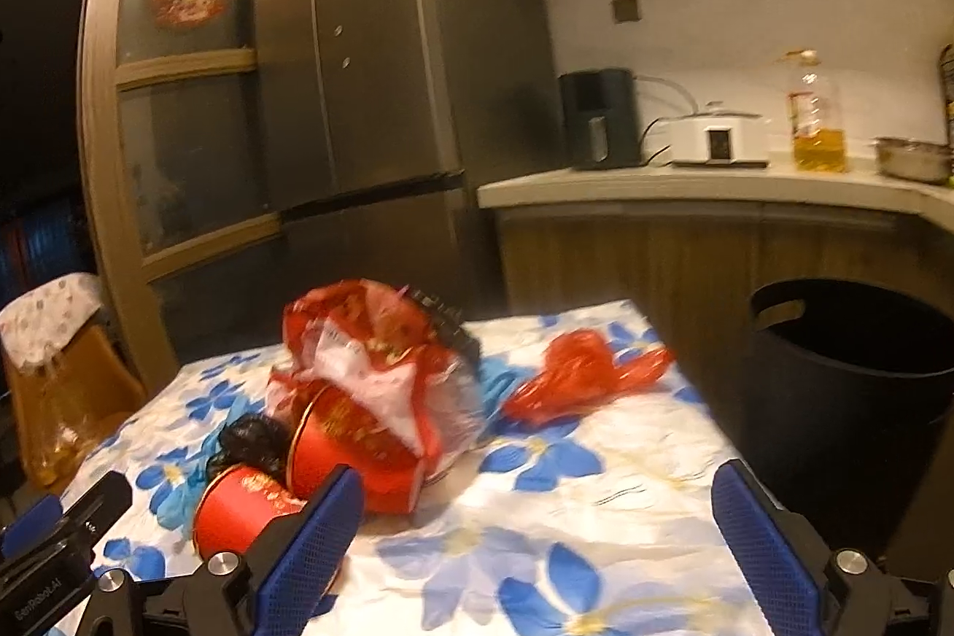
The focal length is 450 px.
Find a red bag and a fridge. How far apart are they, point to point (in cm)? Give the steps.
Red bag: at (580, 375), depth ≈ 36.6 cm
Fridge: at (410, 83), depth ≈ 84.4 cm
Offset in the image plane ≈ 67.9 cm
Depth offset = 84.4 − 36.6 = 47.8 cm
Total distance = √(offset in the image plane² + depth offset²) = √(67.9² + 47.8²) = 83.0 cm
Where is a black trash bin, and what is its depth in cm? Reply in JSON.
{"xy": [851, 382], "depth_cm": 24.7}
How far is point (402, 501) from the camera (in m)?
0.260
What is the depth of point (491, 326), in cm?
61.6
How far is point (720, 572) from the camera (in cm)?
20.8
